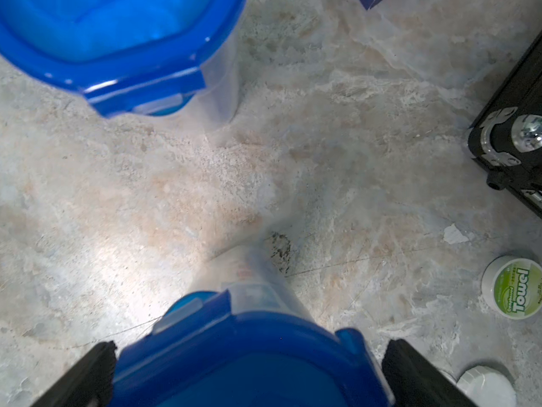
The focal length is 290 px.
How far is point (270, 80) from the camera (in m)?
0.224
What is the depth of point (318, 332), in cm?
7.7
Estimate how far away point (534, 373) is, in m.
0.238
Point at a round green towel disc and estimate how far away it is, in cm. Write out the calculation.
Position in the image: (514, 286)
Edge pixels: (514, 255), (514, 320)
Size in the image = 320 - 255 = 65 px
True size ~ 4.8 cm
Distance = focal length * true size / size in the image = 290 * 4.8 / 65 = 21.4 cm
